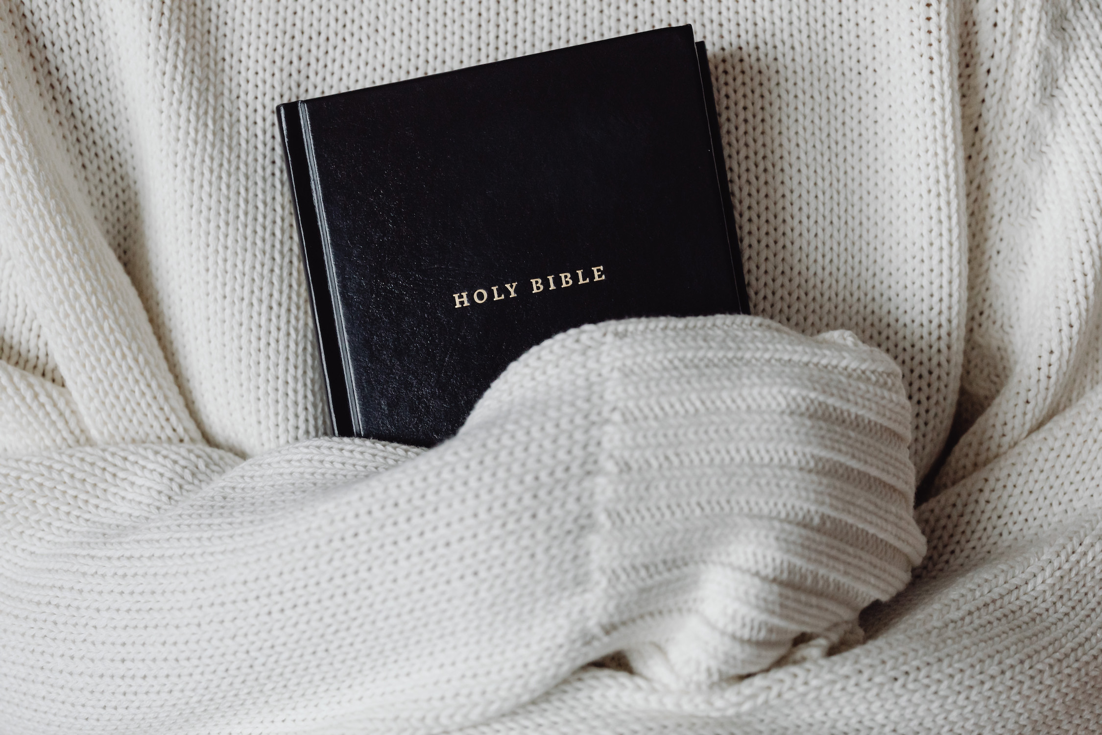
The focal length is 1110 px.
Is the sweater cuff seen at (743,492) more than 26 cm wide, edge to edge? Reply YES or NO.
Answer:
NO.
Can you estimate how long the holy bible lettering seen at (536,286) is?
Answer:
5.3 cm.
